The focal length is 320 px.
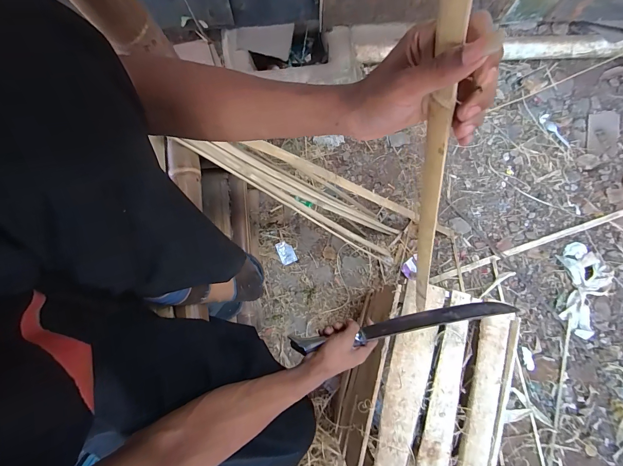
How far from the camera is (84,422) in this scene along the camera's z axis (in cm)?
28.0

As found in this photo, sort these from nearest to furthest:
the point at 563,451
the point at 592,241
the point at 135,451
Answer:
the point at 135,451, the point at 563,451, the point at 592,241

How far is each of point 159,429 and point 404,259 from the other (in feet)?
3.373

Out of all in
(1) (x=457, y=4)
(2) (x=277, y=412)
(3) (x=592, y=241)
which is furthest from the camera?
(3) (x=592, y=241)

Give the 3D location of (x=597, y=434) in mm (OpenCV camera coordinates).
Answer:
(1059, 748, 1187)

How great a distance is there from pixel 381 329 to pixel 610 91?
1.711 meters

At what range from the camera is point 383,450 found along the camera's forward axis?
0.762 meters

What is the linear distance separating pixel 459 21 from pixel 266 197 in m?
1.122

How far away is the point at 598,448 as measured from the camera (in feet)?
3.876

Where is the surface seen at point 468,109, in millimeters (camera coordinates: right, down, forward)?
(111, -88, 226)

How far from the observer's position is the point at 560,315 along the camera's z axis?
1248 mm

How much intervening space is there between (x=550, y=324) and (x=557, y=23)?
1272 mm

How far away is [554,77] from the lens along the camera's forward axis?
55.95 inches

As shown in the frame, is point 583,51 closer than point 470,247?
No

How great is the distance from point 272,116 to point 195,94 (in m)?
0.081

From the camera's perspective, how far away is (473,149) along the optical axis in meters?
1.365

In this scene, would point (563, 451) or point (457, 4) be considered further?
point (563, 451)

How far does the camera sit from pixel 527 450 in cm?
117.3

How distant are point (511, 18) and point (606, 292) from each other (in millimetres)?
1190

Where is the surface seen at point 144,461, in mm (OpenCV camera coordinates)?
(-173, 237, 332)

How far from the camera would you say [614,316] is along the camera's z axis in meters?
1.266

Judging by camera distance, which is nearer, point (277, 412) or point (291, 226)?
point (277, 412)

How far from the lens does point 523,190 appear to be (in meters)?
1.341
